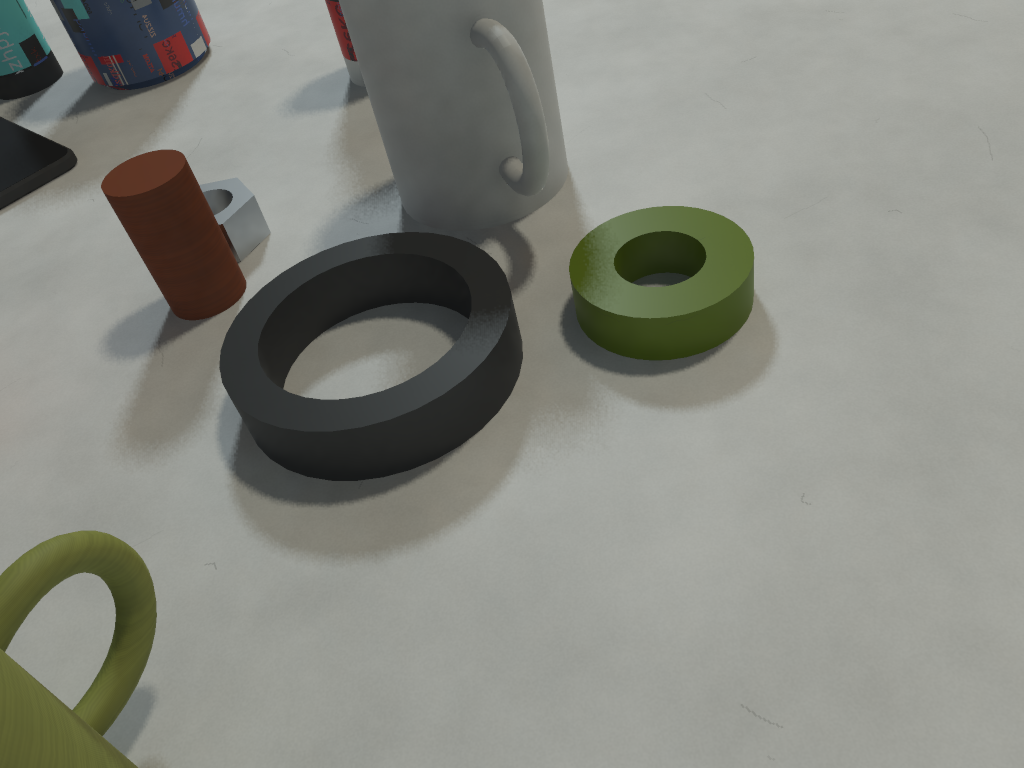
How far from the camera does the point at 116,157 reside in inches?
19.29

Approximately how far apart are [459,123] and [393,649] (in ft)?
0.66

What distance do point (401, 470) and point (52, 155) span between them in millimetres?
337

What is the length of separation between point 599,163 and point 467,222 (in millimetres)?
69

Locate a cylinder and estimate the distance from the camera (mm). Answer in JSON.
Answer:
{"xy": [175, 233], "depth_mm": 336}

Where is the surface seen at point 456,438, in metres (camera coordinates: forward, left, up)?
(0.284, 0.018, -0.018)

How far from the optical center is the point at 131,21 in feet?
1.72

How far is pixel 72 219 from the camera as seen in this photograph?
1.466 ft

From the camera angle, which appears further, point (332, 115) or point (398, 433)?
point (332, 115)

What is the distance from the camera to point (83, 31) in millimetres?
528

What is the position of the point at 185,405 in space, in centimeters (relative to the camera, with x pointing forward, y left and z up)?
(32.6, 12.1, -0.8)

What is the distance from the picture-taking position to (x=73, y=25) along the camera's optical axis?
528mm

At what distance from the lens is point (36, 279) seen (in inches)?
16.18

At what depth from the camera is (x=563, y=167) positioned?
0.39 m

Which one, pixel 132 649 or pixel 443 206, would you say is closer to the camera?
pixel 132 649

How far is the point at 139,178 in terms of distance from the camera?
33.1 centimetres

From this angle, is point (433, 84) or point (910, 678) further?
point (433, 84)

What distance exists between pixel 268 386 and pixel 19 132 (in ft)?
1.14
